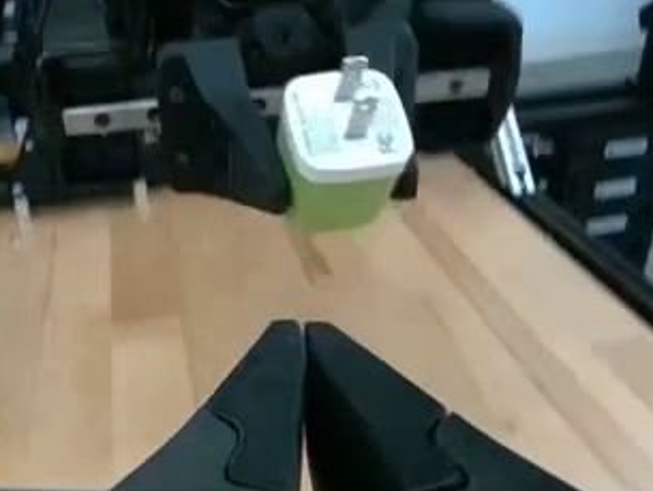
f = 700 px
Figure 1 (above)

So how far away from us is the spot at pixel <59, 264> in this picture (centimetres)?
52.0 cm
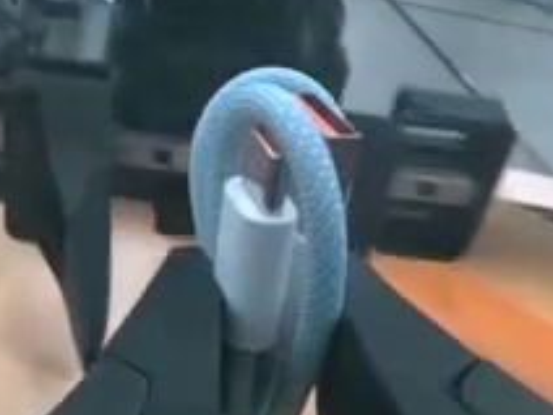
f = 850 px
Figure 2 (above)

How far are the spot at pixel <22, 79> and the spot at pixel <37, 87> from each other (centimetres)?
0.8 cm
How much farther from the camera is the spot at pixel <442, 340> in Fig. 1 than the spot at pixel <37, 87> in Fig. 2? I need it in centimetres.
21.6 cm
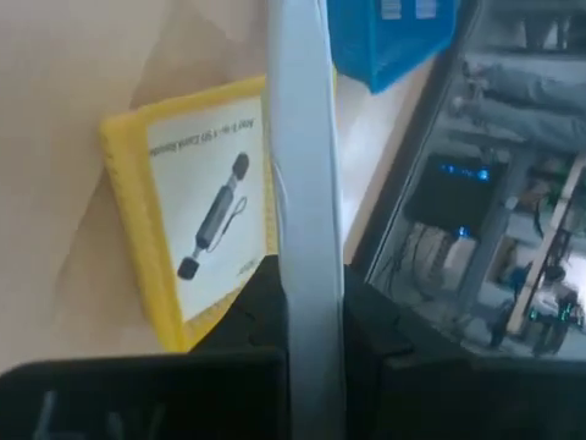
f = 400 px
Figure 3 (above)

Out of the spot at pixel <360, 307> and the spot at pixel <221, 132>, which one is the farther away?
the spot at pixel <221, 132>
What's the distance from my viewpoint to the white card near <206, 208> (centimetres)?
21.3 cm
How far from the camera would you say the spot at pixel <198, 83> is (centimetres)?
20.6 cm
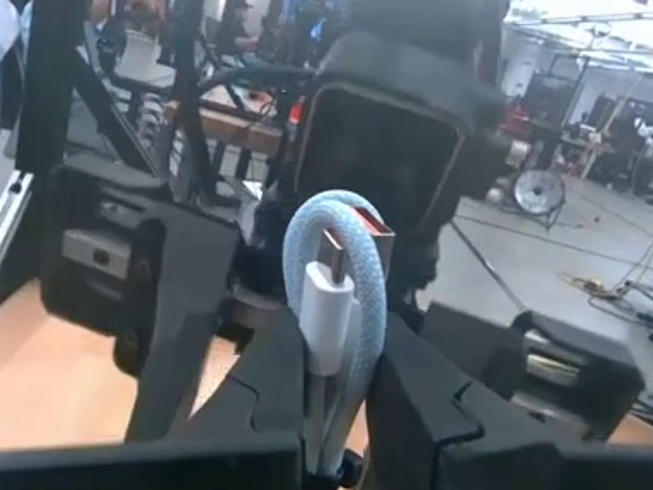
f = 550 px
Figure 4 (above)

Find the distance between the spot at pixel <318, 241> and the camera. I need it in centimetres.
9.7 cm
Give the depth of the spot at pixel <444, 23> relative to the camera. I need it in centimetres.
20.2 cm
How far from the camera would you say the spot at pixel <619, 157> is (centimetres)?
456.6 cm
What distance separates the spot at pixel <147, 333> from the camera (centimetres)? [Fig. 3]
23.1 cm
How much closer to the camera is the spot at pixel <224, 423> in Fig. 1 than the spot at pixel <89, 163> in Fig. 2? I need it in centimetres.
15.0 cm
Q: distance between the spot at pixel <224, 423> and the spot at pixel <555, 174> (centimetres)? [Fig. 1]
71.8 cm
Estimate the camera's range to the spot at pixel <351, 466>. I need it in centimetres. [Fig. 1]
7.7 cm
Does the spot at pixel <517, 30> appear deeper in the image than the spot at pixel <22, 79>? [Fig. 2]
yep
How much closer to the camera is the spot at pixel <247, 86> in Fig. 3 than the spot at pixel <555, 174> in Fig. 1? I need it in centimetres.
53.6 cm
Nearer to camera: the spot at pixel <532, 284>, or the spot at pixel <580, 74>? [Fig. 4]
the spot at pixel <532, 284>
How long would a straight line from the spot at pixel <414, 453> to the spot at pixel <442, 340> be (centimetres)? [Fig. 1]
38.5 cm
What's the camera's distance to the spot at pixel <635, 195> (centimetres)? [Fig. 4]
456.5 cm
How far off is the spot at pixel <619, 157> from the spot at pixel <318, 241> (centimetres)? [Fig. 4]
508.6 cm
